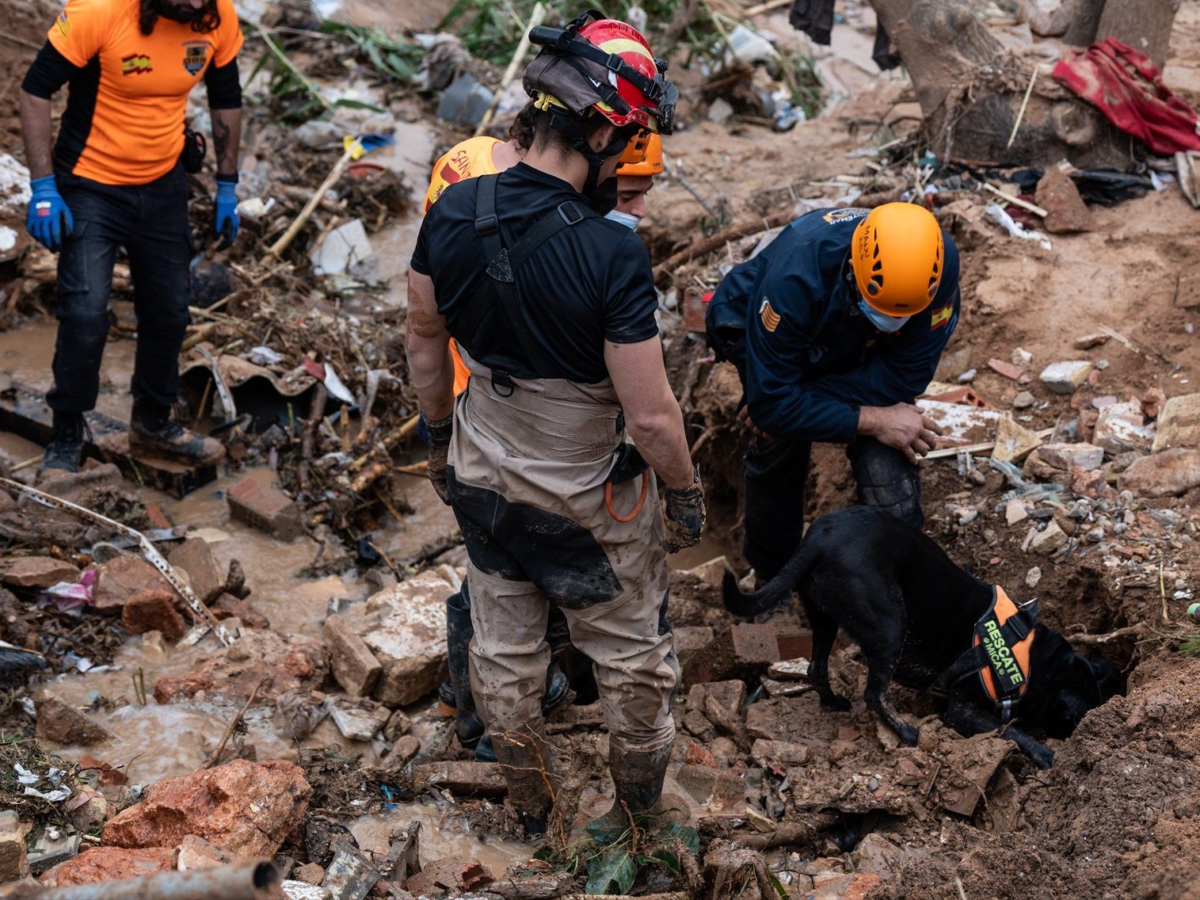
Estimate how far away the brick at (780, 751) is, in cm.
415.2
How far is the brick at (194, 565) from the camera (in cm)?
496.1
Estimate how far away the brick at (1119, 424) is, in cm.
518.8
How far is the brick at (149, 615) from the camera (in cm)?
466.0
